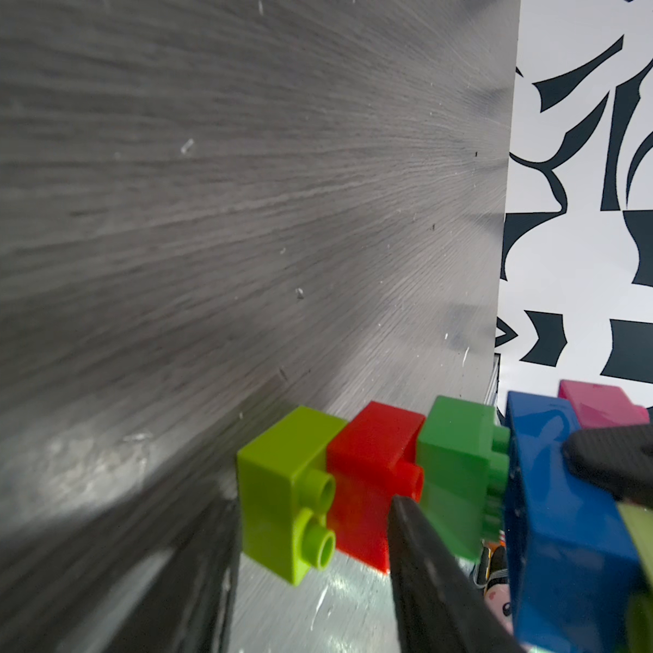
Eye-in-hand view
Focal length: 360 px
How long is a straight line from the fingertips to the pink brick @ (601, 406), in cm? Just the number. 9.6
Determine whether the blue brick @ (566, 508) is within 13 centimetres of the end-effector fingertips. Yes
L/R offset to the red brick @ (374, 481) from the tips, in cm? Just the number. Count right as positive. +1.7
